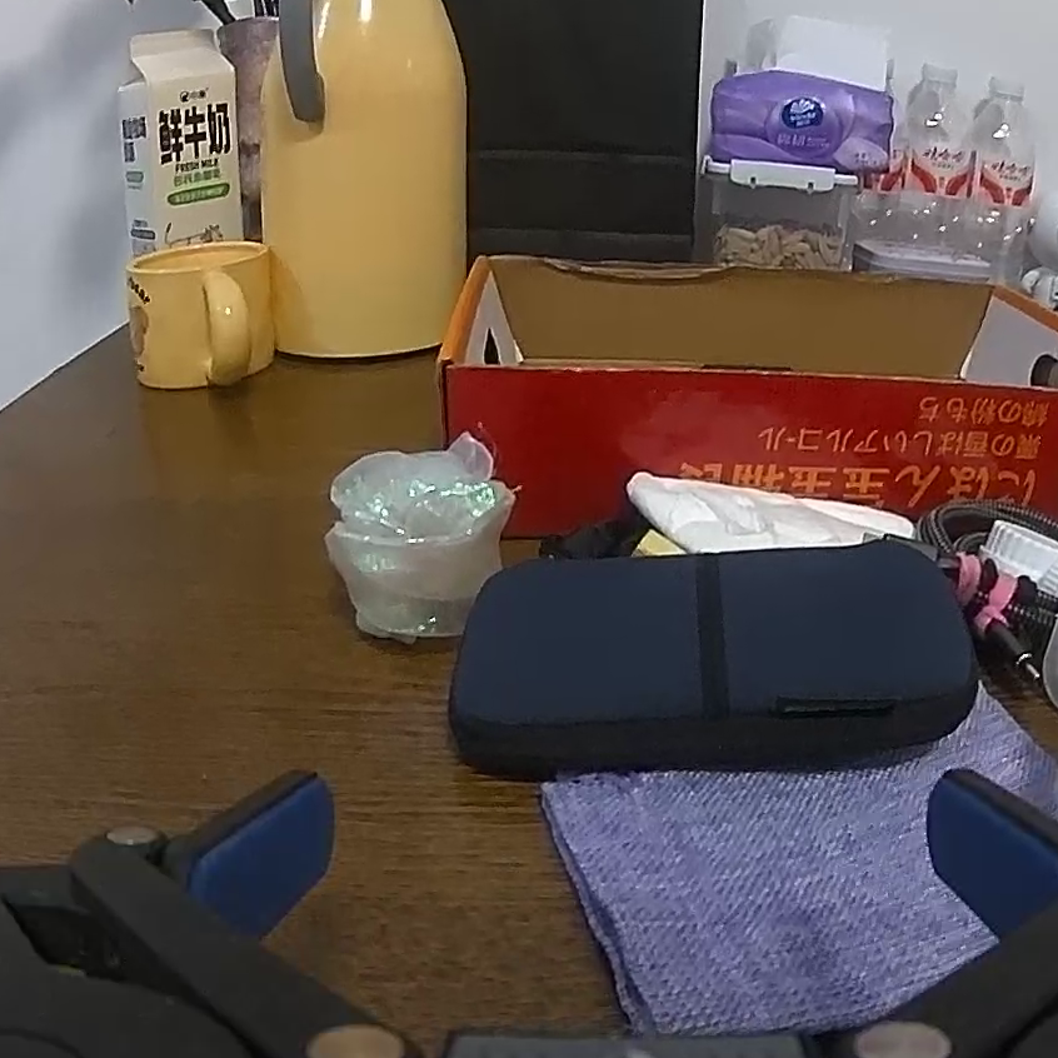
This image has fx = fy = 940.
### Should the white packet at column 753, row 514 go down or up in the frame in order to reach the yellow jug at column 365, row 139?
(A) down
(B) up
(B) up

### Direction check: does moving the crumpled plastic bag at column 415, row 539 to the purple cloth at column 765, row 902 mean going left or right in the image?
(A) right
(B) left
(A) right

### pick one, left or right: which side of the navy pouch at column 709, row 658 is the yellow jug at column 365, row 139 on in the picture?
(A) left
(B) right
(A) left

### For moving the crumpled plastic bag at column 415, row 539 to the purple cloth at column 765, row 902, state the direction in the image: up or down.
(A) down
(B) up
(A) down

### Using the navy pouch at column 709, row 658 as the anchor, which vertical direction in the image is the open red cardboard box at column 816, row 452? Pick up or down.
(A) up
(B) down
(A) up

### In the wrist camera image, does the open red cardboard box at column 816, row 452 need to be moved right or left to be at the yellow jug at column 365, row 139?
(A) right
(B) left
(B) left

